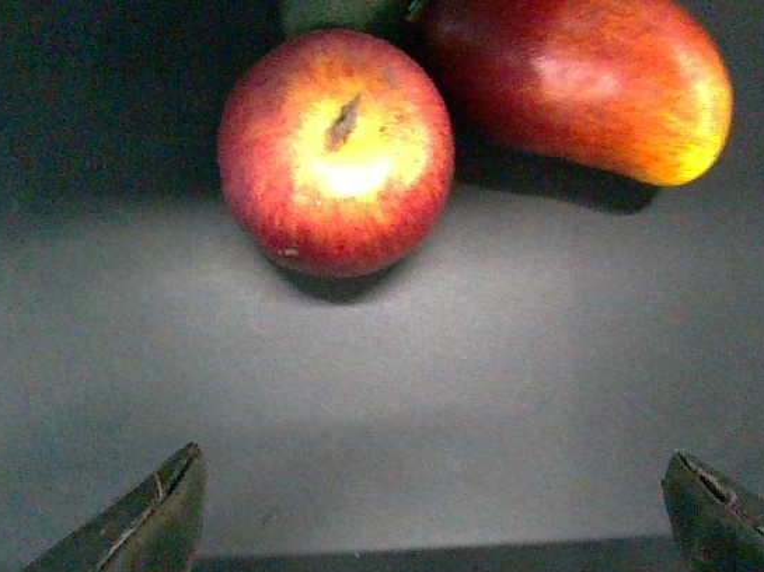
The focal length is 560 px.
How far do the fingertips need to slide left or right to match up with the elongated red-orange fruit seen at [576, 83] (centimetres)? right: 5.3 cm
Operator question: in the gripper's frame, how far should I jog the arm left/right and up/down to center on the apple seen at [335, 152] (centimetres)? left: 2.3 cm; up: 3.8 cm
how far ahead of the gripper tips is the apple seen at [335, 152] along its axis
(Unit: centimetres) 8.7 cm
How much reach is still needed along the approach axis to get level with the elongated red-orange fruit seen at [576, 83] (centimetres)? 12.5 cm
